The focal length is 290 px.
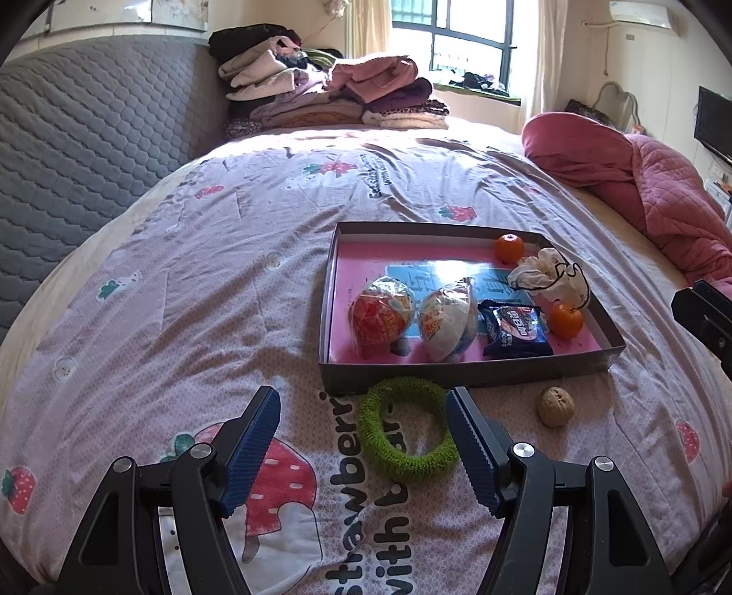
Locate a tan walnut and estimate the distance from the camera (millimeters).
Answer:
(555, 406), 181 millimeters

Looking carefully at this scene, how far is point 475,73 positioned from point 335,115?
8.223 feet

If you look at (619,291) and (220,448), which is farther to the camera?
(619,291)

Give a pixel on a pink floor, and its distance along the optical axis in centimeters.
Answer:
[482,365], 20.5 centimeters

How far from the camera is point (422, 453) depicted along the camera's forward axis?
0.575 feet

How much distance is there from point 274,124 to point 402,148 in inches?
27.31

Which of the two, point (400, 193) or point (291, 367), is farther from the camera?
point (400, 193)

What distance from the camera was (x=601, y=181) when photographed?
0.62 metres

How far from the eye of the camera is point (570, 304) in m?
0.25

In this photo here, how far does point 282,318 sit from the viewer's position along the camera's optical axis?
279 mm

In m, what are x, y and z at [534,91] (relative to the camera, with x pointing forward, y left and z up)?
(1.943, -1.585, 1.985)

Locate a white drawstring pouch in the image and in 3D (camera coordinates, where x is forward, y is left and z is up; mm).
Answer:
(543, 272), at (298, -205, 32)

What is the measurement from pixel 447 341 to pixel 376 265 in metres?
0.16

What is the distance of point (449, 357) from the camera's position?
21.4cm

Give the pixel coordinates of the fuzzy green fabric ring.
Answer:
(405,435)

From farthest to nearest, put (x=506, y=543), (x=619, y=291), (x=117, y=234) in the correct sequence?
(x=117, y=234) → (x=619, y=291) → (x=506, y=543)

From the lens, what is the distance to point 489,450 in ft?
0.24

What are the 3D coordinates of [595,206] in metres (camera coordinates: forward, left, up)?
(0.602, -0.626, 0.260)

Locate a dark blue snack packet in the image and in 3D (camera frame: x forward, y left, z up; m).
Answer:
(513,327), at (0.236, -0.130, -0.025)

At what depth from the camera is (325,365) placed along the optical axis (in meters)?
0.20

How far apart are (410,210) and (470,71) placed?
298.3 cm

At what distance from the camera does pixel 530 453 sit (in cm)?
6.8
